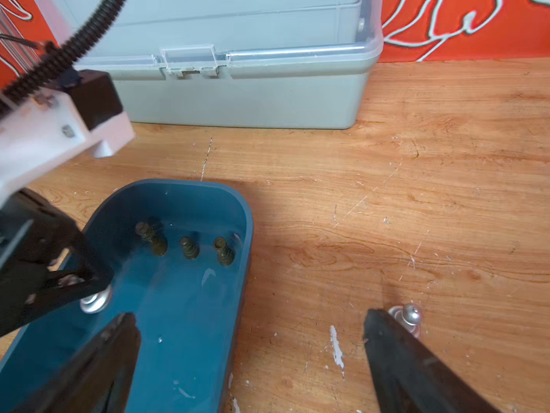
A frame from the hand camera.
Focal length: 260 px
How far must the arm move sideways so the gripper is aligned with the storage box at 244,37? Use cm. No need to be exact. Just the number. Positive means right.
-1
60 centimetres forward along the gripper axis — would that still leave it short of the storage box at 244,37? True or false?
false
Check the wrist cam and decide if the hand goes up or down to aim at the storage box at 244,37.
up
